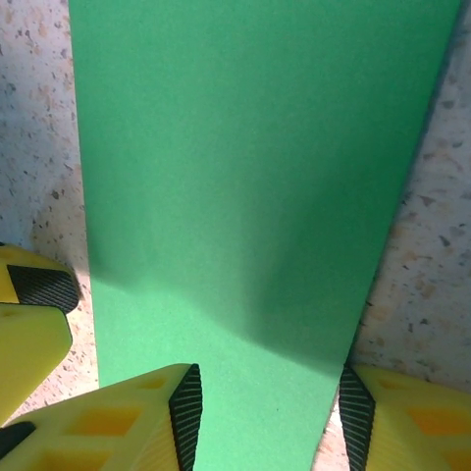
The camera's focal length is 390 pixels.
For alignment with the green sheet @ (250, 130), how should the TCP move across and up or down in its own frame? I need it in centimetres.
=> It's 0.4cm left and 5.7cm up.
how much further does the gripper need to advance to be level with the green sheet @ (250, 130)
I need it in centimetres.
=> About 1.7cm, forward only.
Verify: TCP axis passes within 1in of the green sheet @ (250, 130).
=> No
